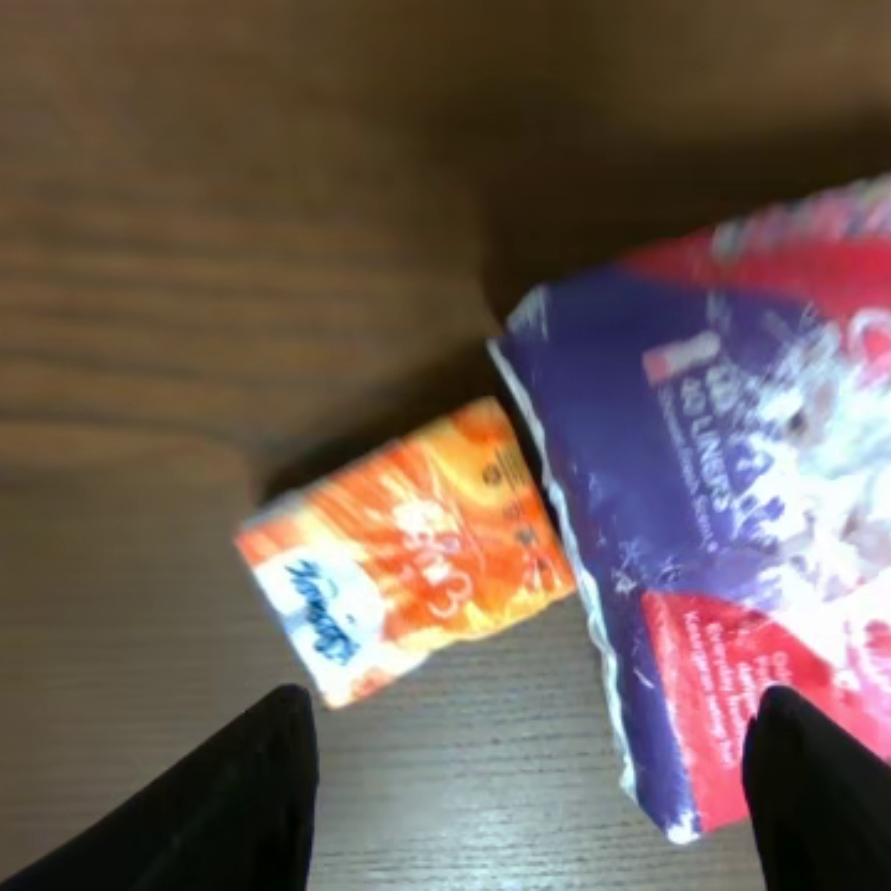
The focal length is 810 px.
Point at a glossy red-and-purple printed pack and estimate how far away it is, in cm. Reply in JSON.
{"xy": [783, 382], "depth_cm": 17.0}
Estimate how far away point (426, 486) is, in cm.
19.8
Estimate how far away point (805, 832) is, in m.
0.08
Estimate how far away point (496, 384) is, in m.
0.23
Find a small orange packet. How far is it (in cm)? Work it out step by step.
Pixel: (404, 555)
Opposite edges: (281, 617), (537, 492)
Size in pixels = √((537 − 281)² + (617 − 492)²) = 285 px
Physical size ≈ 6.9 cm
Distance = focal length × physical size ÷ size in pixels = 810 × 6.9 ÷ 285 = 19.6 cm
